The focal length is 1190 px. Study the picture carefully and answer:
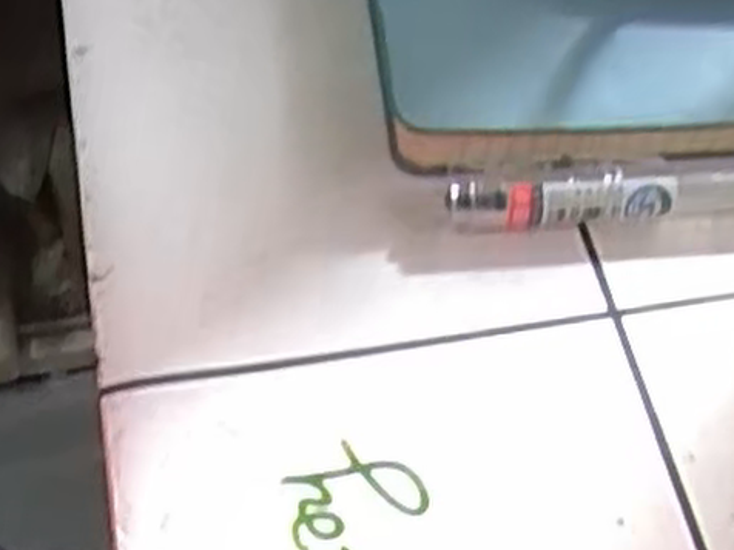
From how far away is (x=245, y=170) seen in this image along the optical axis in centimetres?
26.4

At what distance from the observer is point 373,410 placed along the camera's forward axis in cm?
22.6

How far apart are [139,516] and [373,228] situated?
3.11 inches

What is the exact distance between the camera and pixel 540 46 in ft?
0.88

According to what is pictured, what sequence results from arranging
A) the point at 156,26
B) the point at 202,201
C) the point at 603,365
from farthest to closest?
the point at 156,26, the point at 202,201, the point at 603,365

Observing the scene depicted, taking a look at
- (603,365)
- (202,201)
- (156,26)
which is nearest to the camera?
(603,365)

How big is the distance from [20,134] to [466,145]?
0.78 m

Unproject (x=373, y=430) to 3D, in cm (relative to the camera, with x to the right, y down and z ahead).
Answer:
(0.1, 3.0, 22.3)

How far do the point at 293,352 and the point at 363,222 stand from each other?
0.116 ft

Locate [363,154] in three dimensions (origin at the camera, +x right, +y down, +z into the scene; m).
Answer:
(-0.001, -0.026, 0.265)

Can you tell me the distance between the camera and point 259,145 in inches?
10.61

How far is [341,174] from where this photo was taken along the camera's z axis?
26.3cm

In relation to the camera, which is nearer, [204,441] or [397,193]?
[204,441]

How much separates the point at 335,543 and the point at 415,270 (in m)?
0.06

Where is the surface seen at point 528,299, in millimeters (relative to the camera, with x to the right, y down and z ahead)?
(33, 5, 243)

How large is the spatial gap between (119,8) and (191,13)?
18 millimetres

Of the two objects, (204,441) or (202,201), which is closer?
(204,441)

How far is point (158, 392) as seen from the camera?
0.740ft

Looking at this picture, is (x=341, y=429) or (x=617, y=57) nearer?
(x=341, y=429)

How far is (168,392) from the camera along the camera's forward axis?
0.23m

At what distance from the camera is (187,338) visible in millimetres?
234

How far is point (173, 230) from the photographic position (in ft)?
0.83

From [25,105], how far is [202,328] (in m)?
0.76
